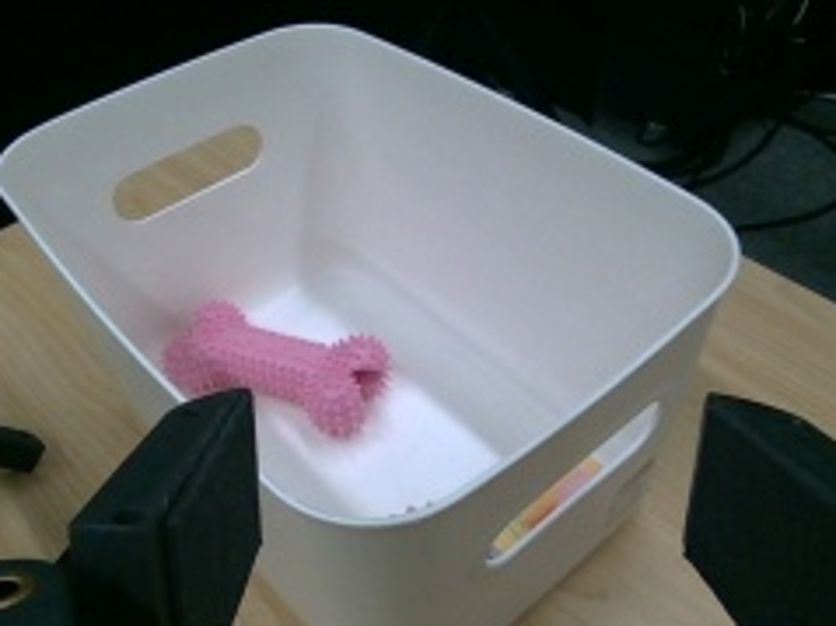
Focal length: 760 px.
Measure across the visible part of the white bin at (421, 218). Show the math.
True span: about 28.1 cm
Edge pixels: (225, 49), (601, 537)
Apparent span = sqrt((601 - 225)^2 + (537 - 49)^2) = 616 px
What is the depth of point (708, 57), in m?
1.489
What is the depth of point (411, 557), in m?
0.202
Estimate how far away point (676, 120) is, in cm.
157.1
